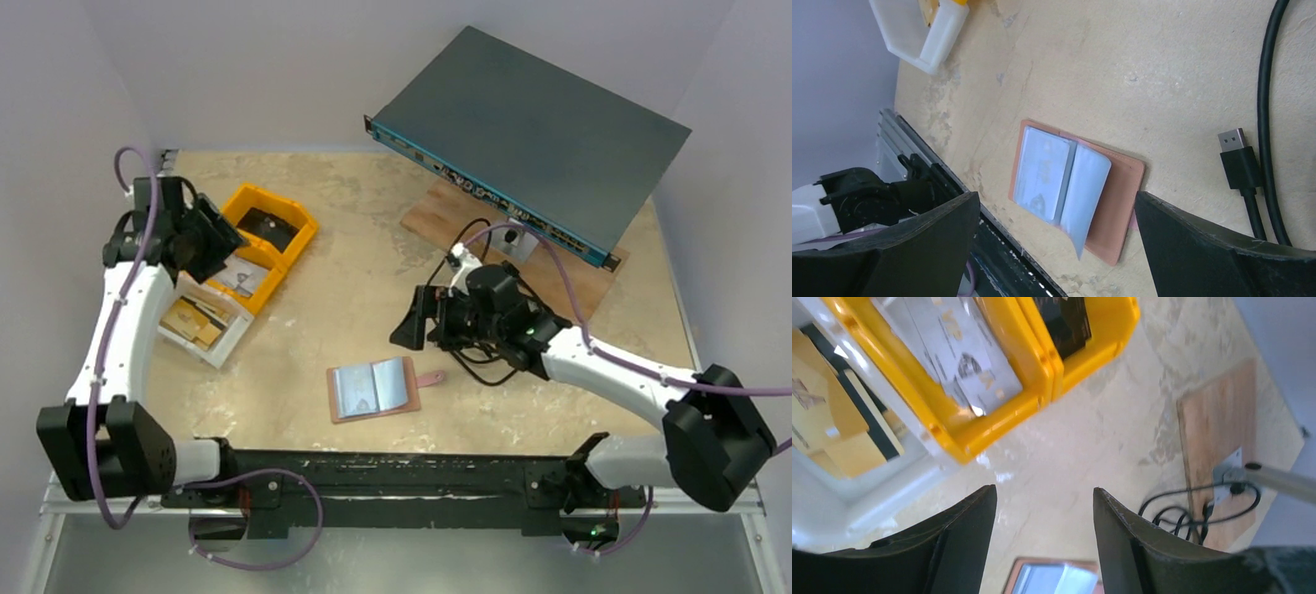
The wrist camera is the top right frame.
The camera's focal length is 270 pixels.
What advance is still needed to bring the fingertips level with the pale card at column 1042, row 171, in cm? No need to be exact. Approximately 10 centimeters.
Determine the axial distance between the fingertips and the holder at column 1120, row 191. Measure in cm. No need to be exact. Something like 6 centimeters.
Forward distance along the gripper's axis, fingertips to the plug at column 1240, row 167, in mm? 30 millimeters in the pointing direction.
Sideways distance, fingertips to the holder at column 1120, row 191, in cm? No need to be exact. Around 6 centimeters right.
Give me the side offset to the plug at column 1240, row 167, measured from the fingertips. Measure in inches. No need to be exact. 5 inches right to line up with the plug at column 1240, row 167.
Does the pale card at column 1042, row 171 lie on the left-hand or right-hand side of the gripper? For the pale card at column 1042, row 171, it's left.
